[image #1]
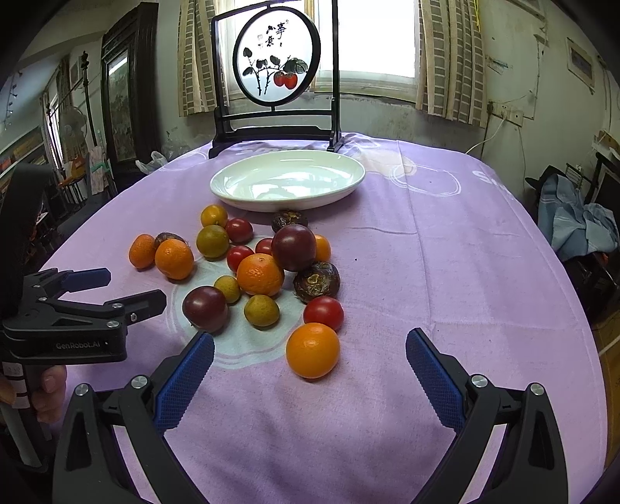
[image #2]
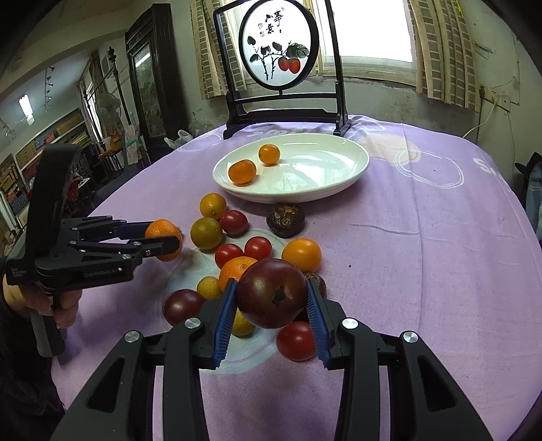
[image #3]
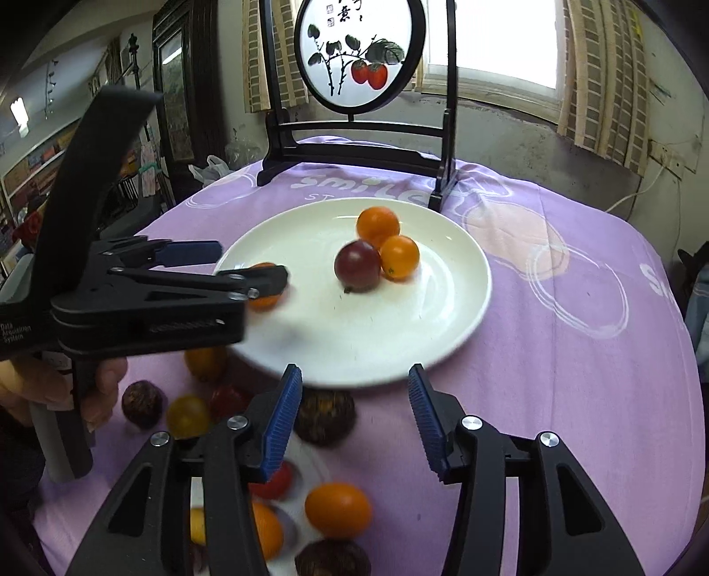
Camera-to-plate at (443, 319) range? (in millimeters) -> 212 mm
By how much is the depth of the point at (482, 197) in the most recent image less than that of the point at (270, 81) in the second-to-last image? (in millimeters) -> 112 mm
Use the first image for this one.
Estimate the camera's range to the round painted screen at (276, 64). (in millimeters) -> 435 mm
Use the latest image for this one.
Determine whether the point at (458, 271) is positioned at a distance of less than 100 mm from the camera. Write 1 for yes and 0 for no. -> 0
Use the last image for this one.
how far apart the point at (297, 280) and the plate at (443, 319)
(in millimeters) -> 141 mm
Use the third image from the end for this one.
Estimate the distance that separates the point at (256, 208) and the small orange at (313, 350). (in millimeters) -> 207 mm
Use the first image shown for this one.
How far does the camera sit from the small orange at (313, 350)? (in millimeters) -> 144 mm
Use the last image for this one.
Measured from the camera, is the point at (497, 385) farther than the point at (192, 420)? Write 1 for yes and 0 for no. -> 1
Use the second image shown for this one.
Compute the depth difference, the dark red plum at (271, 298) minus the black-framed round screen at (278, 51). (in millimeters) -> -295 mm
